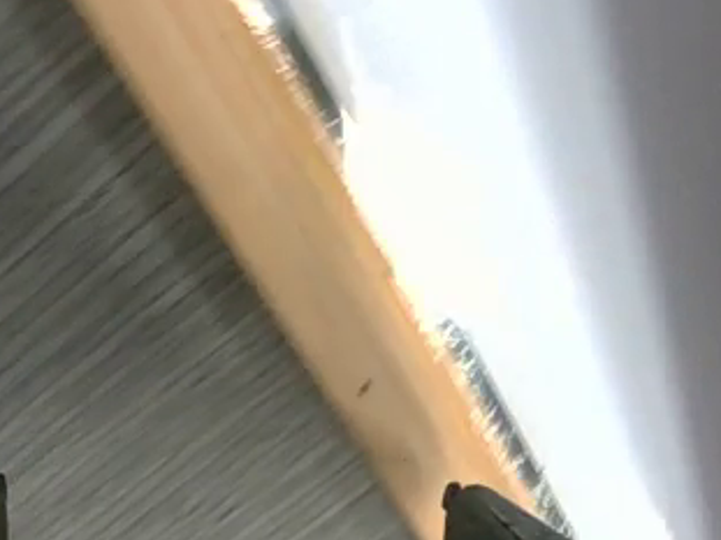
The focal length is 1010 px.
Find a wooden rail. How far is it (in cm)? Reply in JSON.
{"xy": [230, 114], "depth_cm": 14.7}
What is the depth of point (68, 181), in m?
0.15
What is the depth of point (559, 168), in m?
0.16
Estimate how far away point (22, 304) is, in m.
0.16
